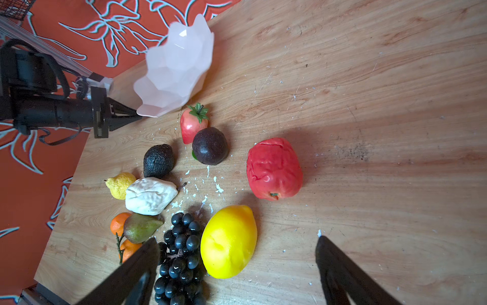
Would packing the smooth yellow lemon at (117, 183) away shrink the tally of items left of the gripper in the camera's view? yes
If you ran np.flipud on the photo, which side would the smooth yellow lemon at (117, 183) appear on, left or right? left
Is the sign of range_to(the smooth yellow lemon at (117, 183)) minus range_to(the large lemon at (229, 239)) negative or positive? positive
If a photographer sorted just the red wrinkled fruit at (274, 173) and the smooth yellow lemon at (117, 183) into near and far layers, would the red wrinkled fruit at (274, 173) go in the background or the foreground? the foreground
